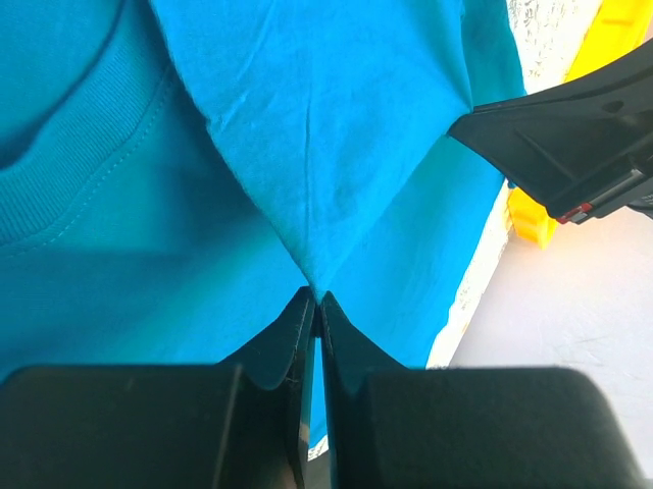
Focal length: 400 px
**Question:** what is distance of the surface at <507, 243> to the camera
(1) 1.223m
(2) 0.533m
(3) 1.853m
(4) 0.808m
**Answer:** (4)

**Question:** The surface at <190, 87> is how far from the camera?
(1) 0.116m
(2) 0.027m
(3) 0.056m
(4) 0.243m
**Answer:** (1)

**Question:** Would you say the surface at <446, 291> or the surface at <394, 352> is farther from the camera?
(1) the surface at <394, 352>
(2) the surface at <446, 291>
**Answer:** (2)

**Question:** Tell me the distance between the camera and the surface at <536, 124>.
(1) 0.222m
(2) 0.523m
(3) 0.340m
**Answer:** (1)

